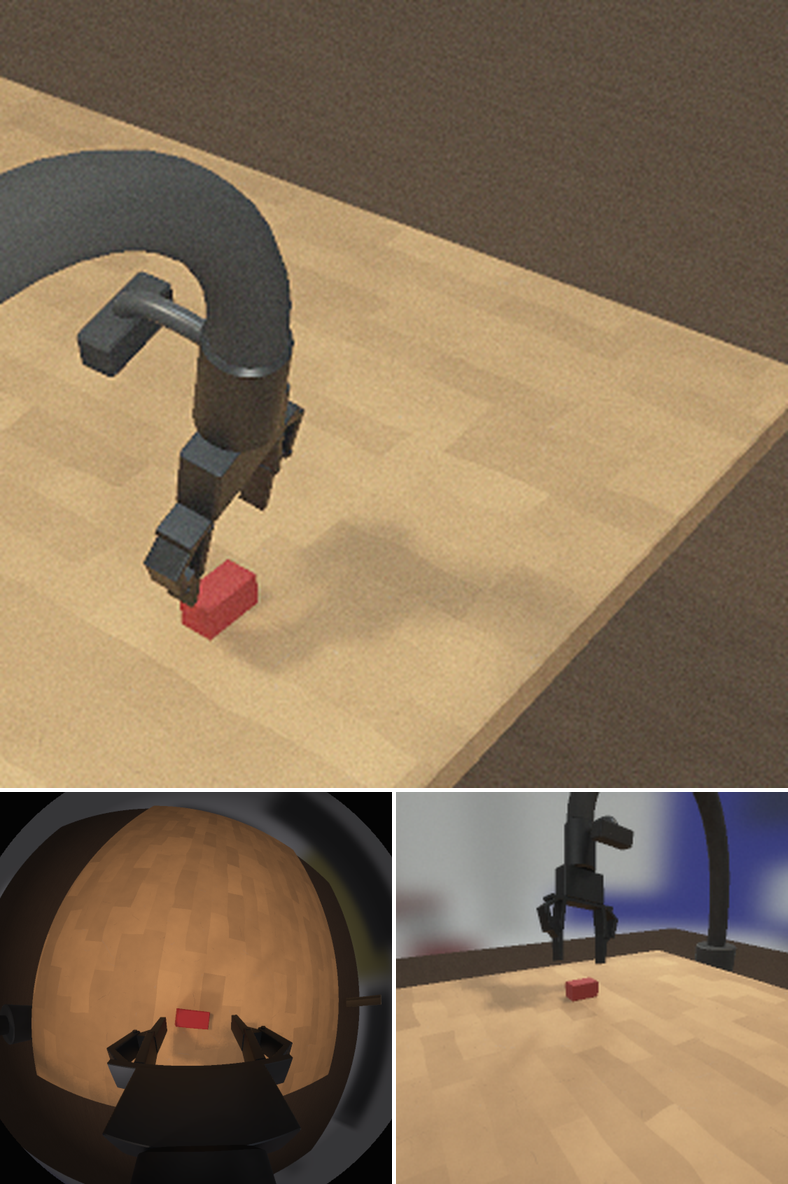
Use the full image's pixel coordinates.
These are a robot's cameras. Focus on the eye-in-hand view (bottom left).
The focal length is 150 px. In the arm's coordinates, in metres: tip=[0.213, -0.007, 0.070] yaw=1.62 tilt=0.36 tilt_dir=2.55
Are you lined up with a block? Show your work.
Block: at (192, 1019)
Where the gripper would land: (193, 1021)
Error right in the image ≈ -0.002 m
Error up in the image ≈ 0.003 m
Image right, in the arm's axes = (cos(yaw), sin(yaw)) = (cos(1.62), sin(1.62)) = (-0.049, 0.999)
Image up, in the arm's axes = (-sin(yaw), cos(yaw)) = (-0.999, -0.049)
Move = error right × image right + error up × image up = -0.002 × (-0.049, 0.999) + 0.003 × (-0.999, -0.049) = (-0.003, -0.002) m
Goal = tip + move = (0.213, -0.007) + (-0.003, -0.002) = (0.210, -0.009) m
Distance to move = √((-0.003)² + (-0.002)²) = 0.004 m
Lined up (within 0.02 m)? 0.004 < 0.02, so yes
